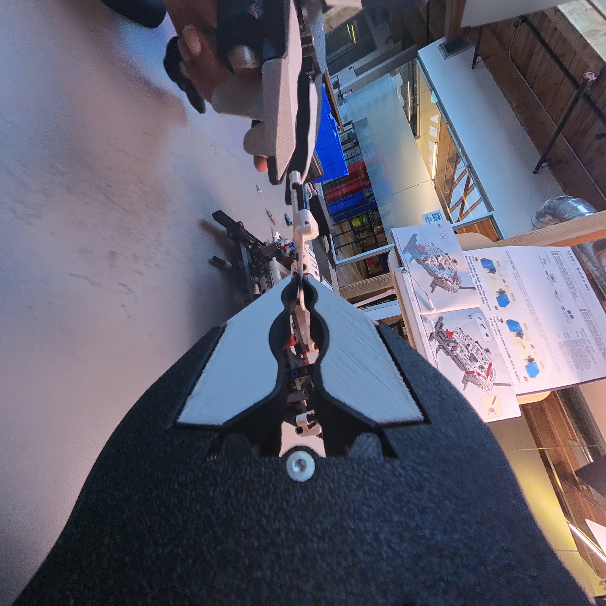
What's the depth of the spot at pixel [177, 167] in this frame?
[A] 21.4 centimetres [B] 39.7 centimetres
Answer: A
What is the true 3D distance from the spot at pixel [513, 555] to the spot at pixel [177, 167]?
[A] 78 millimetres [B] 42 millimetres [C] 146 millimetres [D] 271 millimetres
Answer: D
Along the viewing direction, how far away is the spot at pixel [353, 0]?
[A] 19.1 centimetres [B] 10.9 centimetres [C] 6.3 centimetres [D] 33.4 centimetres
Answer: A
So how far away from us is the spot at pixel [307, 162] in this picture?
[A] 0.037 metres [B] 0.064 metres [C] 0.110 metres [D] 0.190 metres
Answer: D
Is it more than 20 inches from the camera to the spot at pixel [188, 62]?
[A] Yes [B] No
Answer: B
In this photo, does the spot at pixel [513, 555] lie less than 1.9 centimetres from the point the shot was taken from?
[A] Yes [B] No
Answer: B
